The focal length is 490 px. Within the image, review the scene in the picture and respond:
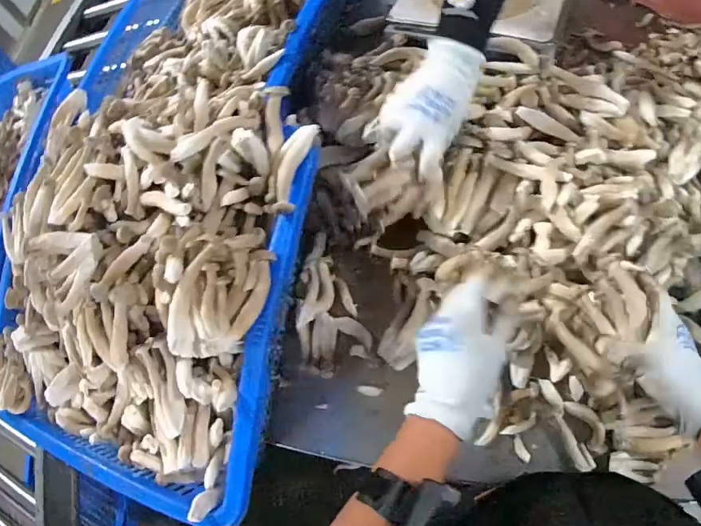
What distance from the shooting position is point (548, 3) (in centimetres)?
61.9

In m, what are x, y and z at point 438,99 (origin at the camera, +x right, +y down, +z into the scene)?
(0.089, -0.180, 0.518)

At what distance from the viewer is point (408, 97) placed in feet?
1.74

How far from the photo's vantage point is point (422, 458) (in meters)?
0.39

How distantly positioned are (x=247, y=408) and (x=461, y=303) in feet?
0.81

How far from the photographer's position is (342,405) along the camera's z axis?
0.66 metres

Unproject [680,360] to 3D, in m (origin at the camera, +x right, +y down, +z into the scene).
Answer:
(0.284, 0.087, 0.354)

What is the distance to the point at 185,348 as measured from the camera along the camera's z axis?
1.678 feet

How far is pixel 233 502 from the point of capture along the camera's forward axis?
0.48 meters

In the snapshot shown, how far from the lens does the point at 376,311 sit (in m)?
0.70

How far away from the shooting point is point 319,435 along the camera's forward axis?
0.66 metres

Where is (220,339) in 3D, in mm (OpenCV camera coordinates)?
(-143, 77, 512)

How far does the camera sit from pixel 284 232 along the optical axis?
1.788 feet
